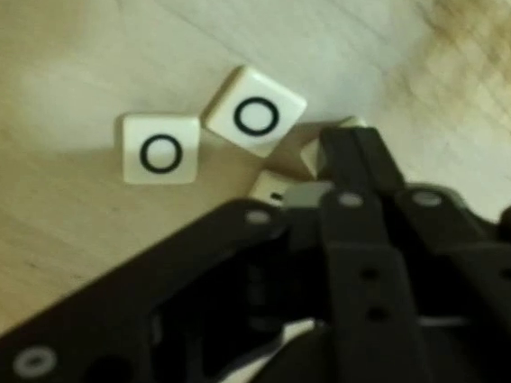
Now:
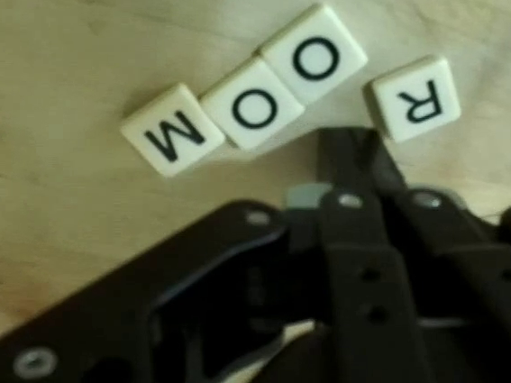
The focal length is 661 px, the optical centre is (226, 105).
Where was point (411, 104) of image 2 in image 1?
hidden
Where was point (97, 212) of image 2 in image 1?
[54, 185]
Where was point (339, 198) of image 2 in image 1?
on the gripper
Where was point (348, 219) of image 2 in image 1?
on the gripper
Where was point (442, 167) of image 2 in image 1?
hidden
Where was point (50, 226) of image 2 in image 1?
[3, 186]
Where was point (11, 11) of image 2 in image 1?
out of view
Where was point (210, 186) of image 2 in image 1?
[170, 190]
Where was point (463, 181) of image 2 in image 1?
hidden
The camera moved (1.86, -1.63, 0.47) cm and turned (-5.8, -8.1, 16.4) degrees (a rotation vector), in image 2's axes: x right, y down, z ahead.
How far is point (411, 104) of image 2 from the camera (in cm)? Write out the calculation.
In image 1: hidden, so can't triangulate
Depth by eye: about 16.7 cm
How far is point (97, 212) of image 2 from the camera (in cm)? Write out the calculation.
In image 1: (54, 185)
Lens distortion: small
Corrected for the turn = (54, 185) rotated by (5.8, 8.1, -16.4) degrees = (170, 148)
Shift in x = 170 - 97 = 73 px
Pixels from centre = 170 - 226 = -56 px
Depth = (focal length * move right - pixels from centre * move ahead) / shift = (661 * 1.86 - (-56) * 0.47) / 73 = (1229.46 - (-26.32)) / 73 = 1255.78 / 73 = 17.2 cm
